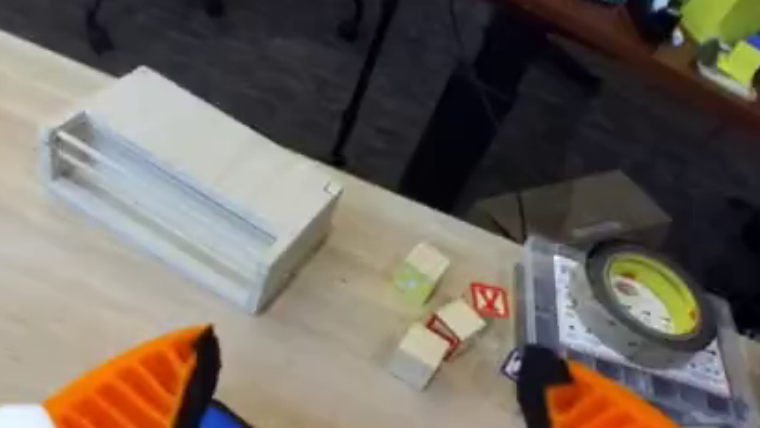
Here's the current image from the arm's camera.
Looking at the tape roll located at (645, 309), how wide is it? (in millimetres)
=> roughly 105 mm
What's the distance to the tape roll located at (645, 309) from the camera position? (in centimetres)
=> Close to 55.4 cm.
